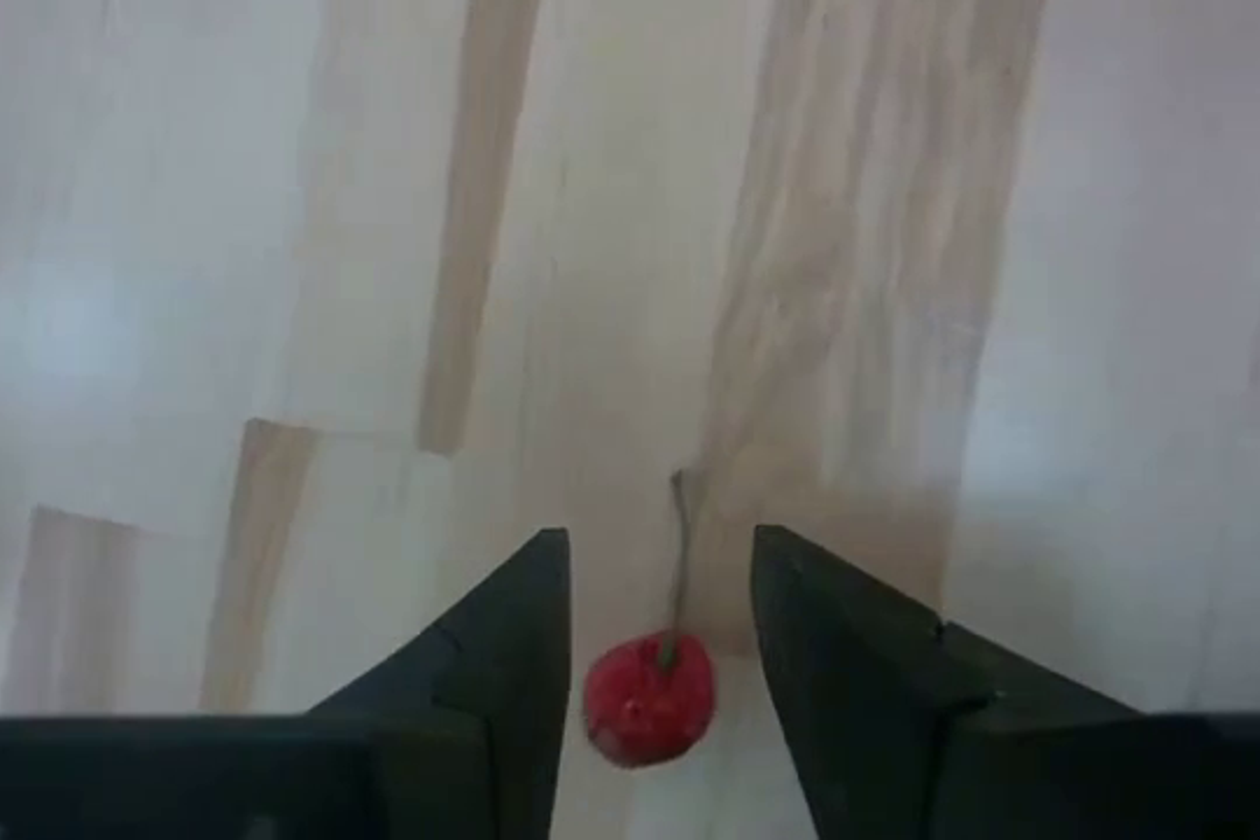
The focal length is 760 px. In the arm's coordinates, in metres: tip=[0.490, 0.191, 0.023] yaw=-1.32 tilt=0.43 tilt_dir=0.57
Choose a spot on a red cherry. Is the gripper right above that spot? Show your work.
Red cherry: pixel (649, 696)
Spot straight below the gripper: (671, 535)
Offset right in the picture ≈ -0.003 m
Offset up in the picture ≈ -0.023 m
Picture right, in the arm's axes = (cos(yaw), sin(yaw)) = (cos(-1.32), sin(-1.32)) = (0.248, -0.969)
Picture up, in the arm's axes = (-sin(yaw), cos(yaw)) = (0.969, 0.248)
Move = offset right * picture right + offset up * picture up = -0.003 * (0.248, -0.969) + (-0.023) * (0.969, 0.248) = (-0.023, -0.003) m
Target = tip + move = (0.490, 0.191) + (-0.023, -0.003) = (0.467, 0.188) m
Length of the move = sqrt((-0.023)^2 + (-0.003)^2) = 0.023 m
Lined up (within 0.02 m)? 0.023 >= 0.02, so no
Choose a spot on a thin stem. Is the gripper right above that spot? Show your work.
Thin stem: pixel (682, 556)
Spot straight below the gripper: (671, 535)
Offset right in the picture ≈ 0.002 m
Offset up in the picture ≈ -0.004 m
Picture right, in the arm's axes = (cos(yaw), sin(yaw)) = (cos(-1.32), sin(-1.32)) = (0.248, -0.969)
Picture up, in the arm's axes = (-sin(yaw), cos(yaw)) = (0.969, 0.248)
Move = offset right * picture right + offset up * picture up = 0.002 * (0.248, -0.969) + (-0.004) * (0.969, 0.248) = (-0.003, -0.003) m
Target = tip + move = (0.490, 0.191) + (-0.003, -0.003) = (0.487, 0.188) m
Length of the move = sqrt((-0.003)^2 + (-0.003)^2) = 0.004 m
Lined up (within 0.02 m)? 0.004 < 0.02, so yes
